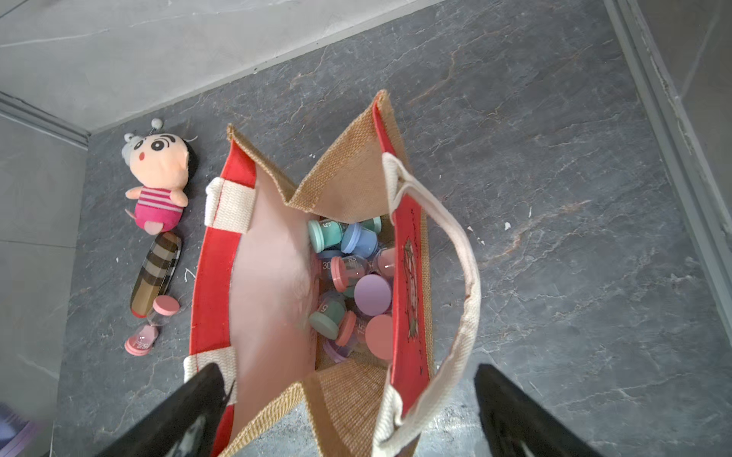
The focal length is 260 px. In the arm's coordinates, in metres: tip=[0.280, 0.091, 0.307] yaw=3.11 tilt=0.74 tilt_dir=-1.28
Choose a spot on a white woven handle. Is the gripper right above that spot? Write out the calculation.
White woven handle: at (395, 432)
Where the gripper would land: (411, 313)
Gap right in the image ≈ 0.005 m (measured in the arm's xy plane; from this camera angle, the point appears left of the landing spot)
Gap up in the image ≈ -0.043 m
Image right, in the arm's axes = (cos(yaw), sin(yaw)) = (cos(3.11), sin(3.11)) = (-1.000, 0.032)
Image up, in the arm's axes = (-sin(yaw), cos(yaw)) = (-0.032, -1.000)
Move = gap right × image right + gap up × image up = 0.005 × (-1.000, 0.032) + (-0.043) × (-0.032, -1.000) = (-0.004, 0.043) m
New position = tip + move = (0.280, 0.091) + (-0.004, 0.043) = (0.276, 0.134) m
Distance to move = √((-0.004)² + 0.043²) = 0.043 m
Lined up (within 0.02 m)? 0.043 ≥ 0.02, so no
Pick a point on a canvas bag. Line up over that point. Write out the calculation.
Canvas bag: at (357, 395)
Where the gripper would land: (411, 313)
Gap right in the image ≈ -0.040 m
Gap up in the image ≈ -0.056 m
Image right, in the arm's axes = (cos(yaw), sin(yaw)) = (cos(3.11), sin(3.11)) = (-1.000, 0.032)
Image up, in the arm's axes = (-sin(yaw), cos(yaw)) = (-0.032, -1.000)
Move = gap right × image right + gap up × image up = -0.040 × (-1.000, 0.032) + (-0.056) × (-0.032, -1.000) = (0.042, 0.055) m
New position = tip + move = (0.280, 0.091) + (0.042, 0.055) = (0.322, 0.146) m
Distance to move = √(0.042² + 0.055²) = 0.069 m
Lined up before moving (within 0.02 m)? 0.069 ≥ 0.02, so no
